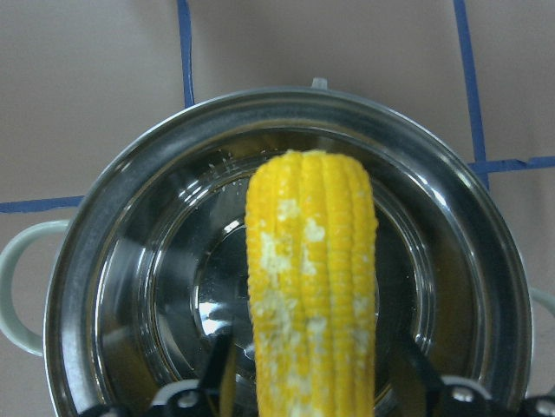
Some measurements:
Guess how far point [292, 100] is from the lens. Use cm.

The camera is 21.0cm from point [292, 100].

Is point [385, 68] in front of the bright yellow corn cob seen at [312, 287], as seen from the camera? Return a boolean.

false

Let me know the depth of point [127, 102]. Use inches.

Point [127, 102] sits about 13.3in away.

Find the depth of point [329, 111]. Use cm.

Its depth is about 21.1cm.

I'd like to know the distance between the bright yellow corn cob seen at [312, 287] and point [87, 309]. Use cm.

Around 11.9cm, point to point.

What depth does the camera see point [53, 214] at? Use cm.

Roughly 33.1cm.

